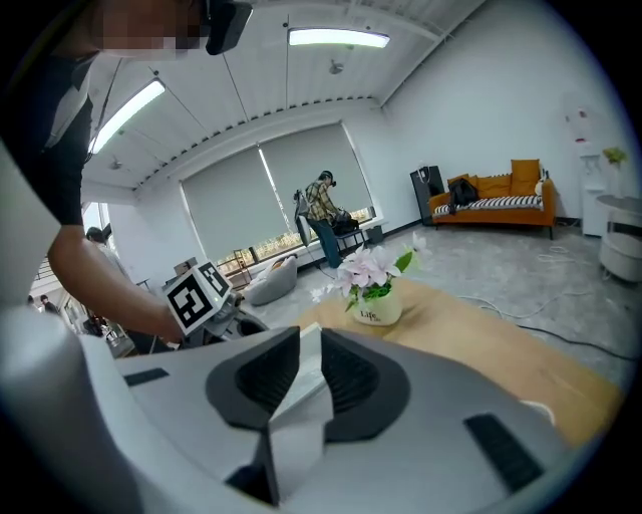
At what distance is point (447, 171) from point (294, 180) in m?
2.708

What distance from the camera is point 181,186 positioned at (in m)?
2.224

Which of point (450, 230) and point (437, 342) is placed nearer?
point (437, 342)

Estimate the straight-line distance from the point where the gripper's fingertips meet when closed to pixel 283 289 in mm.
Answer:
1902

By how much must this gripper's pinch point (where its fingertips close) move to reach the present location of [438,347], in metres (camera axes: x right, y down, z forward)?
(0.242, 0.125, 0.111)

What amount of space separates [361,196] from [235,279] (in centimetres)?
285.9

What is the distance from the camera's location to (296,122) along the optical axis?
7.520 feet

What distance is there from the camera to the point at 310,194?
2.025 m

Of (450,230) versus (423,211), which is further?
(423,211)

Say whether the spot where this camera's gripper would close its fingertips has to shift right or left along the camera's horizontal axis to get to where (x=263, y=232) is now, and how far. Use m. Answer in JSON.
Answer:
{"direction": "left", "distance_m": 0.962}

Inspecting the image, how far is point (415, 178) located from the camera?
7.421ft

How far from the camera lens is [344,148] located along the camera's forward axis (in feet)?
8.480

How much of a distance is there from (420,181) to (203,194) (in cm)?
395.7

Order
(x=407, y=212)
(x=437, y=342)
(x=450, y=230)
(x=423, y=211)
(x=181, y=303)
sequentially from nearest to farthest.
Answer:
(x=181, y=303) → (x=437, y=342) → (x=450, y=230) → (x=423, y=211) → (x=407, y=212)

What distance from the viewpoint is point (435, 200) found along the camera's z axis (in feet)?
6.318

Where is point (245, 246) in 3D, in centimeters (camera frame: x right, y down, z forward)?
(-131.7, -16.3, 266.6)

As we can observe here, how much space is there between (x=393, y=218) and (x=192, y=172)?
4.043 meters

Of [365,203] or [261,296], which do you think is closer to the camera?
[261,296]

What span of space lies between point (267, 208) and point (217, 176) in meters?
1.174

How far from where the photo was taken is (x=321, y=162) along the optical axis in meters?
2.582

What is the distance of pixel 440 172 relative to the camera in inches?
79.57

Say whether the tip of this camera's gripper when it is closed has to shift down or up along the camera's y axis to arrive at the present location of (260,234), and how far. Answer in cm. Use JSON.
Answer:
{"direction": "up", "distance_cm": 43.5}

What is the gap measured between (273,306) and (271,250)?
1313 millimetres

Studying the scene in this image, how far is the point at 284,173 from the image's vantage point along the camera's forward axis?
8.331ft

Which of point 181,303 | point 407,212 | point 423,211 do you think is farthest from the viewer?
point 407,212

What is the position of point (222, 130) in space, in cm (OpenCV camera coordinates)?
(-162.6, -216.8, 192.3)

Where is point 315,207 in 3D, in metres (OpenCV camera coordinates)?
(-0.012, -0.670, 2.064)
